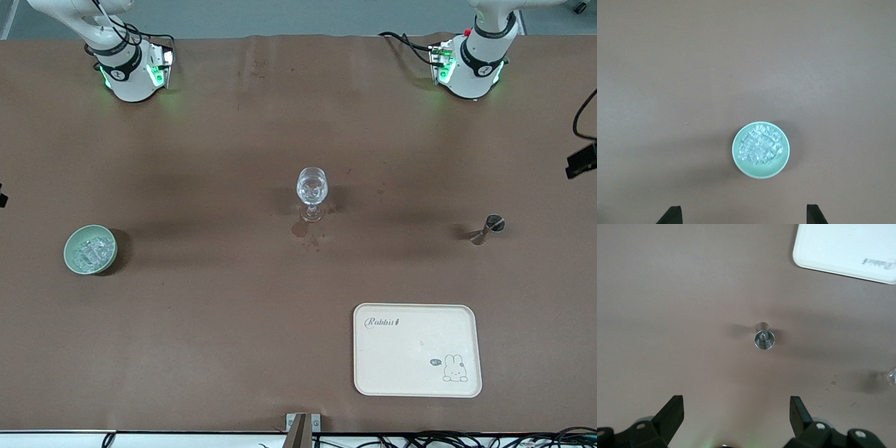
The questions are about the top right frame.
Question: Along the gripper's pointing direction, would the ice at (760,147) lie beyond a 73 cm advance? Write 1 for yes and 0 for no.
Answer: 0

